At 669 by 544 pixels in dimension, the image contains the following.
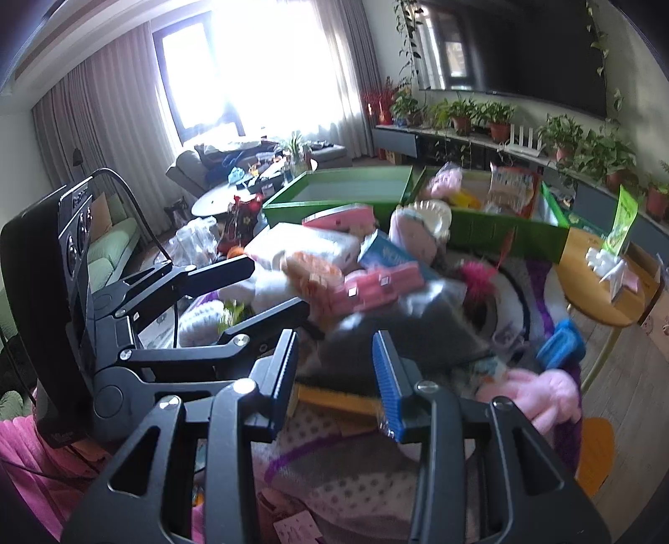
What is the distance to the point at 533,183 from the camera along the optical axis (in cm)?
36.4

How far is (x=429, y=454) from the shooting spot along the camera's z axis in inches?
2.20

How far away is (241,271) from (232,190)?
4.280ft

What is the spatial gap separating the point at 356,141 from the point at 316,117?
1.676 ft

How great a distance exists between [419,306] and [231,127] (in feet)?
8.84

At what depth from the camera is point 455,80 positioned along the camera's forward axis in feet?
4.45

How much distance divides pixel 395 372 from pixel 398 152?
2369mm

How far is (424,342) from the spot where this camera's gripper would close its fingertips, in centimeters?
8.6

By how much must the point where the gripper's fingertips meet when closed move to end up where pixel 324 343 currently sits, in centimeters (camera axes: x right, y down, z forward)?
(-1.0, 1.8, 6.4)

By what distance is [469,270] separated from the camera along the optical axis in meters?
0.25

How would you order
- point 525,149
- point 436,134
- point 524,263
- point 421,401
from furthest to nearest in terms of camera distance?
point 436,134 > point 525,149 > point 524,263 > point 421,401

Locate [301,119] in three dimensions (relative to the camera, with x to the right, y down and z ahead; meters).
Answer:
(-0.353, -1.580, 2.313)

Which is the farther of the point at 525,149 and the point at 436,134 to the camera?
the point at 436,134

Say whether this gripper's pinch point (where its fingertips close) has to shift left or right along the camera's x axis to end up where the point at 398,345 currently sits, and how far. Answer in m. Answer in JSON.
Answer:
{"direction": "right", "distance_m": 0.046}

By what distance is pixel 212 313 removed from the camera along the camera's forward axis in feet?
1.03

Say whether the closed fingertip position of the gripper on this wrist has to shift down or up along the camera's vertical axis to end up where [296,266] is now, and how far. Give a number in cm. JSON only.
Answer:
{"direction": "up", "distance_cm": 4.1}

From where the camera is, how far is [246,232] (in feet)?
2.78

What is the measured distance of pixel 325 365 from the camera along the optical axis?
0.19 meters

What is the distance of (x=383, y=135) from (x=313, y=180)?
1.94m

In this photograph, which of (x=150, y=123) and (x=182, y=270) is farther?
(x=150, y=123)

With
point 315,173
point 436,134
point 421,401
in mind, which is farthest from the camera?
point 436,134

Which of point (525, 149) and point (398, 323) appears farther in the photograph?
point (525, 149)

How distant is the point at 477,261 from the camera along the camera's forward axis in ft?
1.13

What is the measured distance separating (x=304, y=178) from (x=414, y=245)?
435 millimetres

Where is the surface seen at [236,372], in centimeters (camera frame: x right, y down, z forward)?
(-5.2, 5.3, 12.1)

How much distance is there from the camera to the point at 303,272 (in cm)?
21.7

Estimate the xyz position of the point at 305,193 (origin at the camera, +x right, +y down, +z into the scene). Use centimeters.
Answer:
(-7.5, -19.7, 61.7)
